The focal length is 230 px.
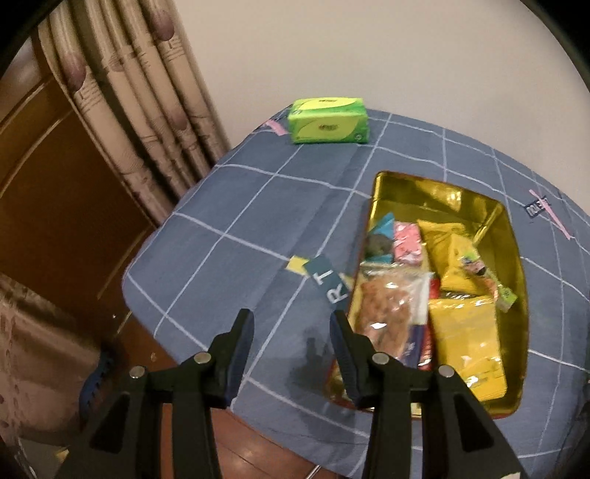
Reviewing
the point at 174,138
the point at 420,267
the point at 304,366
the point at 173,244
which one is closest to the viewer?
the point at 304,366

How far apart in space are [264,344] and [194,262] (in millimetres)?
142

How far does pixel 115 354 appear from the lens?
2.437 feet

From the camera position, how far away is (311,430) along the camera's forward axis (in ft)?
0.493

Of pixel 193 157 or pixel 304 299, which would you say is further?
pixel 193 157

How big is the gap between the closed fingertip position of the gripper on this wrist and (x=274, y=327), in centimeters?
8.7

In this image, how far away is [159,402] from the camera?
0.061 m

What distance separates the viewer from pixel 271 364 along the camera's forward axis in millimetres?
188

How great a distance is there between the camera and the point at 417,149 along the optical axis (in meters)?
0.324

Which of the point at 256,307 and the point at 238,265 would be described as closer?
the point at 256,307

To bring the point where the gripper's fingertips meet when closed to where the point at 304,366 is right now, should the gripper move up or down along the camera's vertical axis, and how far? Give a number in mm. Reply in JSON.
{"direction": "down", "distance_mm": 65}

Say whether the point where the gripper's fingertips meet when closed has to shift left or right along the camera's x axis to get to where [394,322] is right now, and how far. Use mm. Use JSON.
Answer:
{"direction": "right", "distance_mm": 75}

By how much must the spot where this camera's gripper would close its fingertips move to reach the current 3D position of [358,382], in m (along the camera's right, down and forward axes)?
(0.024, 0.010, -0.063)

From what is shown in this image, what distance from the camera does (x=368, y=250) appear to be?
0.658 ft

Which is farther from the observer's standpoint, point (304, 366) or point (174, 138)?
point (174, 138)

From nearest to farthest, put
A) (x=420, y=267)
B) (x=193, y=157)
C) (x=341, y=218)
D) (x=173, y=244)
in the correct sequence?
(x=420, y=267)
(x=341, y=218)
(x=173, y=244)
(x=193, y=157)

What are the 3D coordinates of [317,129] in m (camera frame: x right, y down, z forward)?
(0.044, -0.212, 0.345)

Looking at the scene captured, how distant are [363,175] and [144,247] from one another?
1.163 feet

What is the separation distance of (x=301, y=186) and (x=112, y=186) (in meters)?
0.647

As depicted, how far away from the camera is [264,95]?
1.789 feet

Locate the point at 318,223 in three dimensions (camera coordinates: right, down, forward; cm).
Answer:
(3.3, -3.7, 26.9)

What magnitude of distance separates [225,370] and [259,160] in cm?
36.6

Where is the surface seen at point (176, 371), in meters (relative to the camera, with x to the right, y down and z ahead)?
(-0.041, 0.042, 0.065)

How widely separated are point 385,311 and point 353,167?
23.9cm

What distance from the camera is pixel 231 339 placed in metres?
0.088

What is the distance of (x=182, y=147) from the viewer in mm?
672

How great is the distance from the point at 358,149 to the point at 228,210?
23.4 cm
